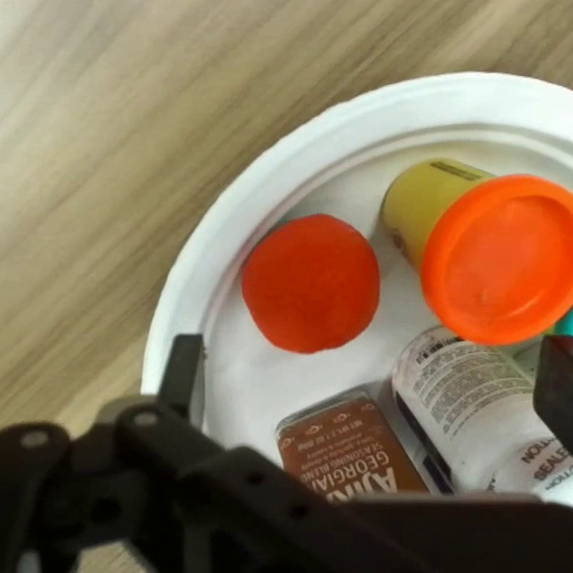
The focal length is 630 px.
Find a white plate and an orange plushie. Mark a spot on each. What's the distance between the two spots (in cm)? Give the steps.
White plate: at (253, 378), depth ≈ 24.1 cm
Orange plushie: at (310, 284), depth ≈ 19.9 cm
Offset in the image plane ≈ 4.1 cm
Depth offset = 24.1 - 19.9 = 4.2 cm
Distance = sqrt(offset in the image plane^2 + depth offset^2) = sqrt(4.1^2 + 4.2^2) = 5.9 cm
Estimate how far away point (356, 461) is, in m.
0.21
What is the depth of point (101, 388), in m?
0.24
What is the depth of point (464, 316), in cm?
18.2
